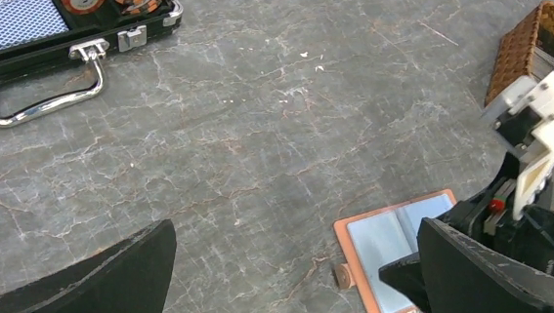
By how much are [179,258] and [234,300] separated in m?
0.06

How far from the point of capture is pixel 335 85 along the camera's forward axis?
1.637 ft

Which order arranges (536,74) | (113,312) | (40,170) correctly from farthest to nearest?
(536,74) → (40,170) → (113,312)

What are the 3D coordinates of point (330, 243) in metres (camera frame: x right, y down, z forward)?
(0.052, 0.084, 0.404)

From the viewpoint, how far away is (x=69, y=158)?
1.215ft

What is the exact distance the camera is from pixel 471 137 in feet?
1.73

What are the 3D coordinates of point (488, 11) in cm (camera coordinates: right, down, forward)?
(34.1, -23.5, 67.1)

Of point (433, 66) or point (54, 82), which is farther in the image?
point (433, 66)

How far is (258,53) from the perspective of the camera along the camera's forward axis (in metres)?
0.49

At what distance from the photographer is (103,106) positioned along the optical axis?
0.40m

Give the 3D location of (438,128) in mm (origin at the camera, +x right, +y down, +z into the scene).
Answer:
(201, -35, 517)

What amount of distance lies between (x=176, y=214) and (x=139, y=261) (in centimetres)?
26.4

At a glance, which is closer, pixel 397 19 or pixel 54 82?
pixel 54 82

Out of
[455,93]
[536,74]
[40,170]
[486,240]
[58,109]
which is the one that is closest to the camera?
[486,240]

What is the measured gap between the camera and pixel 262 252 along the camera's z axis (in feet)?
1.25

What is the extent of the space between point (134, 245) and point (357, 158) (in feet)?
1.20

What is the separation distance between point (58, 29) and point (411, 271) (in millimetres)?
364

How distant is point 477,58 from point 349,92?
0.24 m

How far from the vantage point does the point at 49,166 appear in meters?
0.36

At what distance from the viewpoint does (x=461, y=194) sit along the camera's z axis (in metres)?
0.48

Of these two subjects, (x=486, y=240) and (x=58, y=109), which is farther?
(x=58, y=109)

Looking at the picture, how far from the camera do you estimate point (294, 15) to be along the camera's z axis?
1.746 feet
